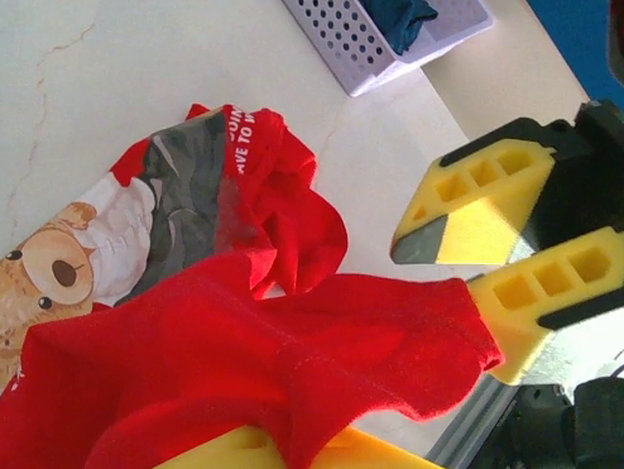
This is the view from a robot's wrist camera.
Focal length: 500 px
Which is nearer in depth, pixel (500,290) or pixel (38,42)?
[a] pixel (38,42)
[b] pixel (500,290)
b
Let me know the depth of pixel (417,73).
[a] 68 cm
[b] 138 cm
a
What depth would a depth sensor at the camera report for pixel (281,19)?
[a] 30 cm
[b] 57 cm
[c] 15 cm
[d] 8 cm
b
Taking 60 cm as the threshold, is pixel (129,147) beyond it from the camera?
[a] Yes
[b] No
b
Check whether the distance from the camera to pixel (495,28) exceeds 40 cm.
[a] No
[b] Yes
b
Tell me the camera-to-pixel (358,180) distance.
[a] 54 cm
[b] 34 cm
a
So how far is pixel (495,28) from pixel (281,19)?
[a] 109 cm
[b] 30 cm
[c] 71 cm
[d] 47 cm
b
